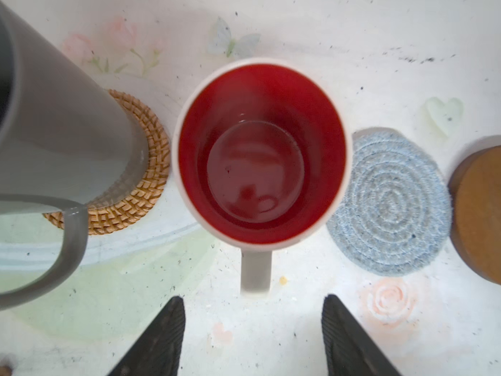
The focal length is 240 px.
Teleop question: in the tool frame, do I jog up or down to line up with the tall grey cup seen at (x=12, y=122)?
up
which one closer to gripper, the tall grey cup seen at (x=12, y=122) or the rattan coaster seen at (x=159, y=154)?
the tall grey cup
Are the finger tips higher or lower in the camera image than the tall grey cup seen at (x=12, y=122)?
lower
